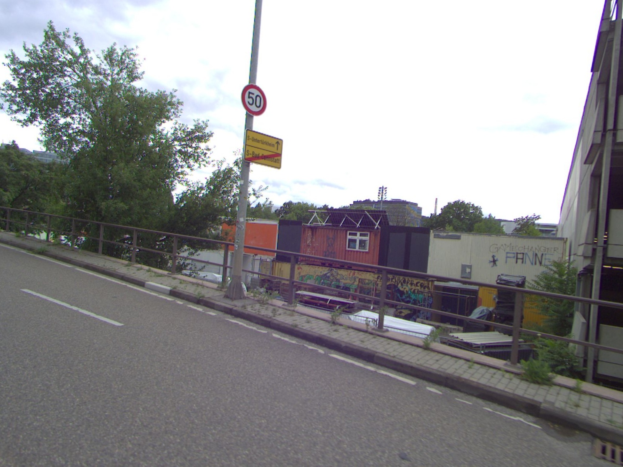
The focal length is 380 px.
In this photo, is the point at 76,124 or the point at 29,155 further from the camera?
the point at 29,155

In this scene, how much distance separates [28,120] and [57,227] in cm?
427

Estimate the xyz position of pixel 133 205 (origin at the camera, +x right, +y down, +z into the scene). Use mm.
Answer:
(-5806, -874, 12786)

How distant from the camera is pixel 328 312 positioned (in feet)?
49.1

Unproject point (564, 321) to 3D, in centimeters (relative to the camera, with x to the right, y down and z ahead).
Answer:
(906, 304, 1339)

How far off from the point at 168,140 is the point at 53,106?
6201 millimetres

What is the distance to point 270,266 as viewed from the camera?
2916 cm

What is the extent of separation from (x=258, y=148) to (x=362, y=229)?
18287 millimetres

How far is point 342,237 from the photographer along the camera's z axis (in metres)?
25.9

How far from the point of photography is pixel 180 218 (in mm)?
15440

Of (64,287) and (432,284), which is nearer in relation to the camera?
(64,287)

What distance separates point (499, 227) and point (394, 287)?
58987 millimetres

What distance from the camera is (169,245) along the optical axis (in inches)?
613

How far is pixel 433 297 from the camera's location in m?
22.3

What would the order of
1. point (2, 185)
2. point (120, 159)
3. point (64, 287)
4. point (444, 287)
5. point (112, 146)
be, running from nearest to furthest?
1. point (64, 287)
2. point (112, 146)
3. point (120, 159)
4. point (444, 287)
5. point (2, 185)

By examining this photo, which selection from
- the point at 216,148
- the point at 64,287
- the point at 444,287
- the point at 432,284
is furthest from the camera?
the point at 444,287

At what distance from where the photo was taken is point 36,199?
29.6 metres

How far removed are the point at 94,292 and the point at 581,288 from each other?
1371 centimetres

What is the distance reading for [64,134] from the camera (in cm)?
1679

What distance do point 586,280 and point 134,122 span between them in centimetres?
1622

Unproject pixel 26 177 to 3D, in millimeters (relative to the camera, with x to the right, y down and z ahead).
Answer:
(-19605, -3685, 27269)

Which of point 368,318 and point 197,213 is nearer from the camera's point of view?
point 368,318

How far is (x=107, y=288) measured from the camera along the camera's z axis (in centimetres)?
830
